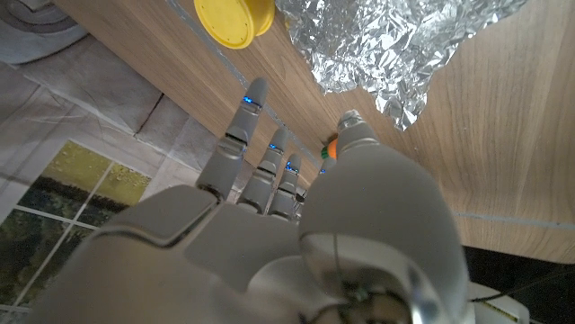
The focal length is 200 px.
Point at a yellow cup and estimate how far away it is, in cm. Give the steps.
Location: (236, 21)
Edge pixels: (202, 24), (270, 24)
Apparent size = 270 - 202 = 68 px
Actual size ≈ 7.9 cm
Distance from the camera = focal length * actual size / apparent size = 200 * 7.9 / 68 = 23.2 cm
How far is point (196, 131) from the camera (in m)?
0.553
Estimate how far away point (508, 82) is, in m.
0.210
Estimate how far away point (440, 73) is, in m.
0.227
